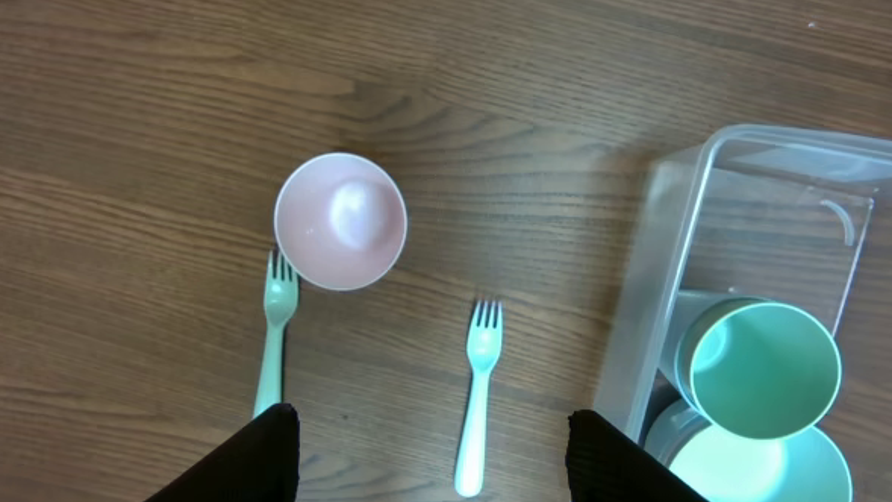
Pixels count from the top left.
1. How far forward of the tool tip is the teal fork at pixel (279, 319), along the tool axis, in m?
0.236 meters.
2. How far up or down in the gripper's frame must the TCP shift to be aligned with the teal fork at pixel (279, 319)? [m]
Down: 0.133 meters.
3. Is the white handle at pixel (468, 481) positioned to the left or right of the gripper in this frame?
Right.
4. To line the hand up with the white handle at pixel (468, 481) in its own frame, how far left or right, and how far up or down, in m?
Right: 0.024 meters, down: 0.256 meters.
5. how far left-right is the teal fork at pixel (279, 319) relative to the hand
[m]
Left: 0.118 meters.
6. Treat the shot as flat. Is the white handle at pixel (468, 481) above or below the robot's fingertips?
Below.
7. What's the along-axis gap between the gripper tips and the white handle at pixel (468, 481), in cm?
19.5 centimeters.
